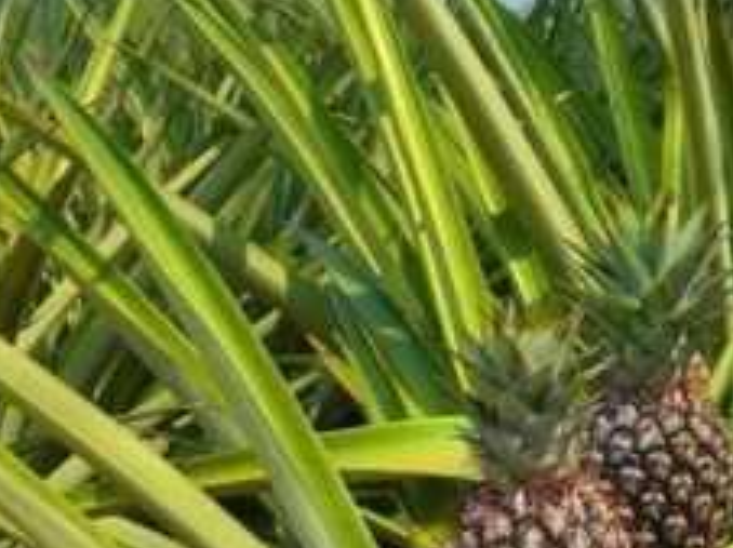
Operator: Work out how far the pineapple crown at (647, 296) is from the camera's viewpoint. In metres, please. Round it. Digits only.
Robot: 2.0
Operator: How wide is the pineapple crown at (647, 296) where the fingers would close on it? In metres, please. Round it. Digits only.
Robot: 0.1
Operator: i need the depth for the pineapple fruit at (660, 403)
In metres, please. Round it. Digits only.
Robot: 2.0
